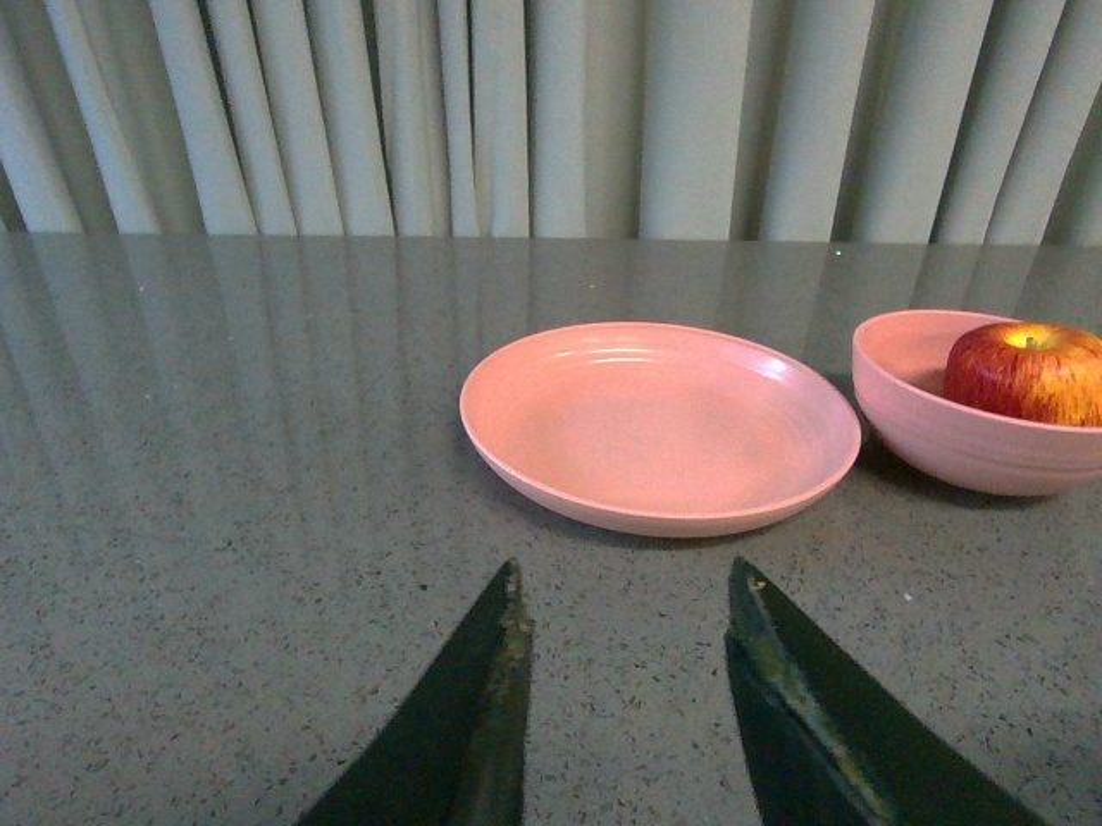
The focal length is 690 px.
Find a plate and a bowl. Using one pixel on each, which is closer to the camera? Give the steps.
Plate: pixel (655, 422), depth ≈ 37.5 cm
Bowl: pixel (965, 439), depth ≈ 28.9 cm
Comparison: 28.9 < 37.5
Closer to the camera: bowl
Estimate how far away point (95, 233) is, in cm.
73.2
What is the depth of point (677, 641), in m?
0.248
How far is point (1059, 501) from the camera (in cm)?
32.7
